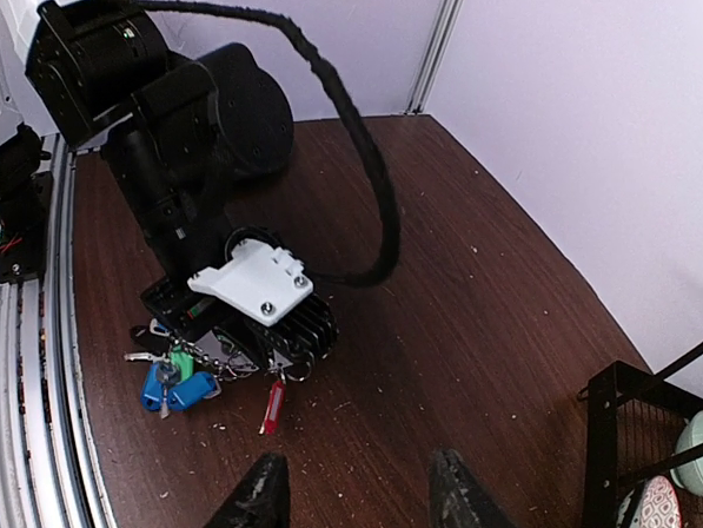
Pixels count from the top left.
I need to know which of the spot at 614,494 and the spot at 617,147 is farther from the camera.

spot at 617,147

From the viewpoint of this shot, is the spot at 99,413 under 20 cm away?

no

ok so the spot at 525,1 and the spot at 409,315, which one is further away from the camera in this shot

spot at 525,1

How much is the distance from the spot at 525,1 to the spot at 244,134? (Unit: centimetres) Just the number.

64.5

